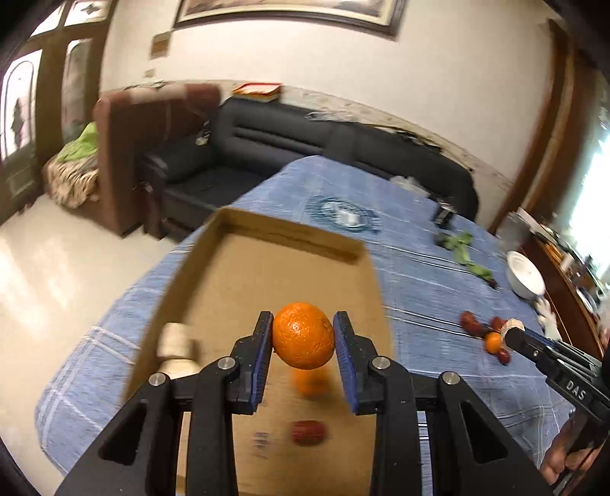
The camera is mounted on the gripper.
* **estimated depth of the point at (235, 278):** 0.251 m
* **nearer the camera, the point at (348, 278) or the point at (424, 91):** The point at (348, 278)
* **the point at (109, 203) depth estimate:** 1.031 m
* **estimated depth of the point at (408, 258):** 0.385 m
* **camera depth of the point at (434, 131):** 1.224 m
